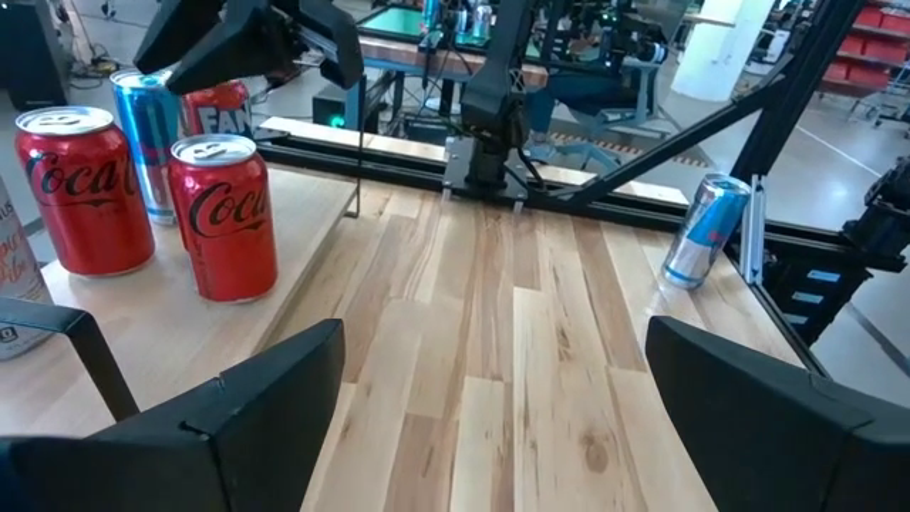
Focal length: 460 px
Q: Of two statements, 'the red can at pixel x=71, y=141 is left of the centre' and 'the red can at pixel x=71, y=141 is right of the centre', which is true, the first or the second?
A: The first.
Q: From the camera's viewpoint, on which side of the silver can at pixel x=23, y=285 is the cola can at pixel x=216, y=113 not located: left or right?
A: Left.
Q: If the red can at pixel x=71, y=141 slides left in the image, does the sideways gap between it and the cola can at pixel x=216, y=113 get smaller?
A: No.
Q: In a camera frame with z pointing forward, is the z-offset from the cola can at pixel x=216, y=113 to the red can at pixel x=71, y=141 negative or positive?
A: Negative.
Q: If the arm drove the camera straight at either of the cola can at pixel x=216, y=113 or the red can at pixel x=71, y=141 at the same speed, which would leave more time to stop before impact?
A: The cola can.
